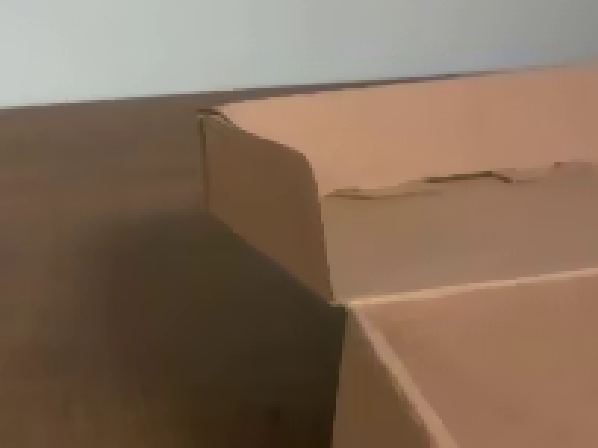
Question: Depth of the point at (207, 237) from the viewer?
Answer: 47.2 centimeters

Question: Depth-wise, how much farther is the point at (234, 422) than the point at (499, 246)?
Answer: 5.5 centimeters

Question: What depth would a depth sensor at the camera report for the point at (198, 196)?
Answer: 50.7 centimeters

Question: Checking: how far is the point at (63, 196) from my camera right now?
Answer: 50.1 centimeters

